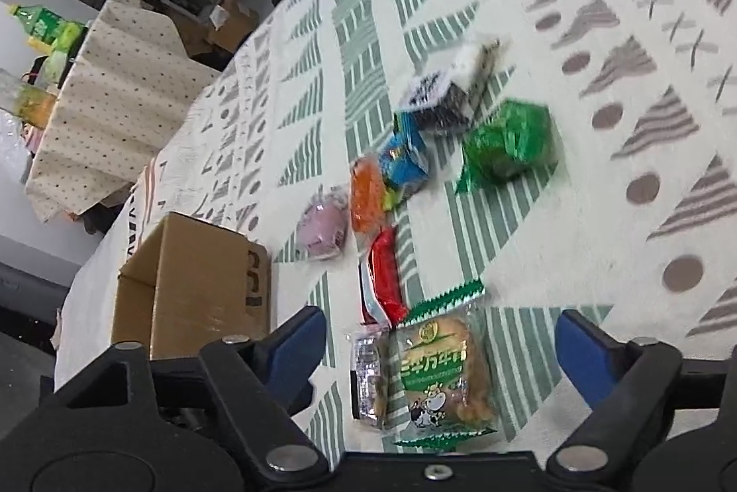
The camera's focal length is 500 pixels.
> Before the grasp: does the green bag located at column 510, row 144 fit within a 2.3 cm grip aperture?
No.
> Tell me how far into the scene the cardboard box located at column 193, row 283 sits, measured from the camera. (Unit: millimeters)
333
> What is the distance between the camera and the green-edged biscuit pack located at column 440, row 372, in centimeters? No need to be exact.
23
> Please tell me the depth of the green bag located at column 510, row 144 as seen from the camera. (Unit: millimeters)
239
